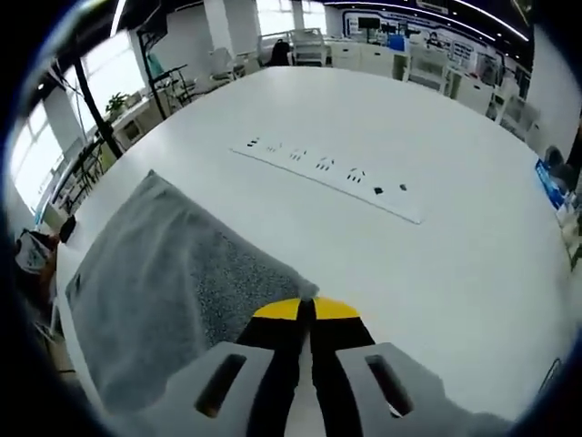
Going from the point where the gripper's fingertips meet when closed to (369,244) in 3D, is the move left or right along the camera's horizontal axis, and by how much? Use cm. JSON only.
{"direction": "right", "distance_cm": 5.3}

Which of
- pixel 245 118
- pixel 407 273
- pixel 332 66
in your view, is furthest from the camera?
pixel 332 66

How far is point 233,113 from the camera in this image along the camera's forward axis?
15.58 inches

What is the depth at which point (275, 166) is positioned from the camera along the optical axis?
255 millimetres

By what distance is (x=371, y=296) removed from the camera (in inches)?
5.67

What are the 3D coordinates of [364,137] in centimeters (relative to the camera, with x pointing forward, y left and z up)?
(27.8, -9.9, 11.8)

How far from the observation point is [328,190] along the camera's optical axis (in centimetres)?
21.7

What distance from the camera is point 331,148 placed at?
0.265 metres

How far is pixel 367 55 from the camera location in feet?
5.560

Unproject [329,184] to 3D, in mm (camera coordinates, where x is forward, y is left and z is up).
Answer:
(223, -33, 33)

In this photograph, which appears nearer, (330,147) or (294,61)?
(330,147)

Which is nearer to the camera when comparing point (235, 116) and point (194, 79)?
point (235, 116)

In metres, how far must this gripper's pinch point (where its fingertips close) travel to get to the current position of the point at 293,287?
0.024

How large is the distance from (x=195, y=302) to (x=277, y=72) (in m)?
0.848

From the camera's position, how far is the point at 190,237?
0.178 meters

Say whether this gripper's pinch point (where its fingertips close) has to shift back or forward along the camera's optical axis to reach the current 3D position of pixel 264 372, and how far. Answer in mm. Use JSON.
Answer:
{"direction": "back", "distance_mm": 81}

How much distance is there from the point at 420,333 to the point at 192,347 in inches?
7.60

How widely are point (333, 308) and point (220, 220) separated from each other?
0.488ft

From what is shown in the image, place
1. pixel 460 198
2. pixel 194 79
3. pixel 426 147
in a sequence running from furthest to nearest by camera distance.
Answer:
pixel 194 79 > pixel 426 147 > pixel 460 198

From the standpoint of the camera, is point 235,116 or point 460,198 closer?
point 460,198

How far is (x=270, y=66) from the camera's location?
2103 mm

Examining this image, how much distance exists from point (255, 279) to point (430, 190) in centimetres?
22.6

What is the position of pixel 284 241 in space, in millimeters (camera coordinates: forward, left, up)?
(184, 17, -28)

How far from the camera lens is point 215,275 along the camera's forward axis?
0.499ft

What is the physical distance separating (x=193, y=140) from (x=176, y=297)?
0.327 m

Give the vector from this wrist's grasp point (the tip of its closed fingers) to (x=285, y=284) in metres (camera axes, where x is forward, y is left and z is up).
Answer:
(0.017, 0.024, -0.002)

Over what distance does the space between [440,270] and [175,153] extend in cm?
47.2
